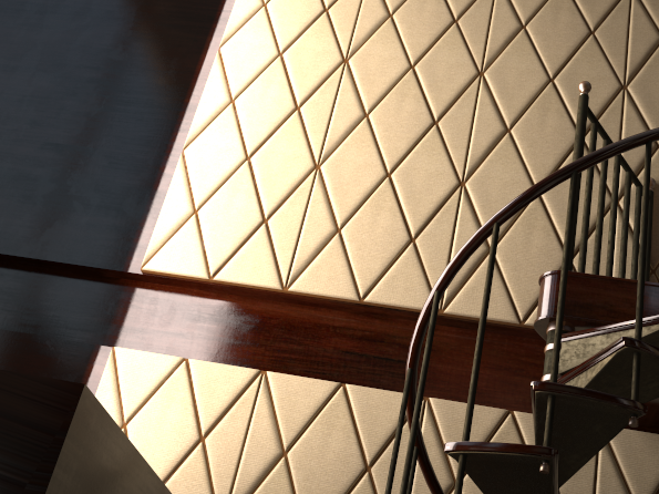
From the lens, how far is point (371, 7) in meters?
4.52

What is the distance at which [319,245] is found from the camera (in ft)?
12.8

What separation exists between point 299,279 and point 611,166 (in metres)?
1.34

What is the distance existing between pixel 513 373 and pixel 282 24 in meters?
1.95

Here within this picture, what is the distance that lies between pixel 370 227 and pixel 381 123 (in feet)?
1.71

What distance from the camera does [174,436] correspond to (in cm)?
354

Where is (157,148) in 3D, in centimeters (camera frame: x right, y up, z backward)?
(-75, 43, -426)

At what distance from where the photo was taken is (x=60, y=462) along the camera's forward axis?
2.25m

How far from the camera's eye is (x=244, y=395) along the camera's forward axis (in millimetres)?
3596

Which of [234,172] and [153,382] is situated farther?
[234,172]

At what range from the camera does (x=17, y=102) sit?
448 centimetres

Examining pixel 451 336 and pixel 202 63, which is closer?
pixel 451 336

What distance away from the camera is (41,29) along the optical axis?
470cm

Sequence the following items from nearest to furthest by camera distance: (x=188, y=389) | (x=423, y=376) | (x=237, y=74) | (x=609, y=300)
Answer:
(x=423, y=376) < (x=609, y=300) < (x=188, y=389) < (x=237, y=74)

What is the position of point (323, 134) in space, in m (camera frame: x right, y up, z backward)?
(-0.02, 0.48, -4.17)

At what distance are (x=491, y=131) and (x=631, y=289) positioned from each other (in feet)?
4.26

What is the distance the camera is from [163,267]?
154 inches

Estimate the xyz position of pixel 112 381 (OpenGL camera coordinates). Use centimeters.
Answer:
(-81, -50, -367)

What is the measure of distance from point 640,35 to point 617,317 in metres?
1.83

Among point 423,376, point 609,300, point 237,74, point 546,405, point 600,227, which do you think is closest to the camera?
point 546,405

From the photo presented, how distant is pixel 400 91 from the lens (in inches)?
167

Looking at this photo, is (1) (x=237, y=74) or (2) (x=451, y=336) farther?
(1) (x=237, y=74)

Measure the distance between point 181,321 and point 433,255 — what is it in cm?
103
